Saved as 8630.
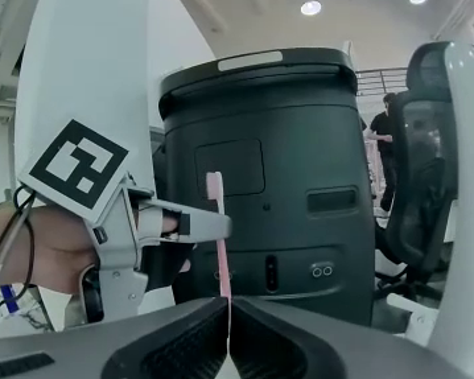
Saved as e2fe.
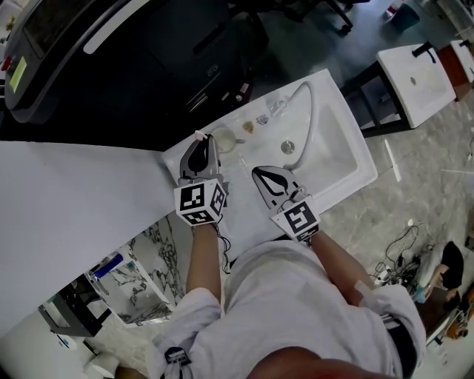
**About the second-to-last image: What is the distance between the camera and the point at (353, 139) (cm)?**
Depth: 42 cm.

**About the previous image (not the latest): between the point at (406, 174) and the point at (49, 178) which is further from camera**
The farther one is the point at (406, 174).

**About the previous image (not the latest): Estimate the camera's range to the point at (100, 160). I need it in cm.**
Close to 12 cm.

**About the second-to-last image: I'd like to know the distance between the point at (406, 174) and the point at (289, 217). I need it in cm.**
~53 cm

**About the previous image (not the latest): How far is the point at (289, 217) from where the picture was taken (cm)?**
Roughly 43 cm.

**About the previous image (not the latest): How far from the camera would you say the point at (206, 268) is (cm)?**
That's 47 cm.

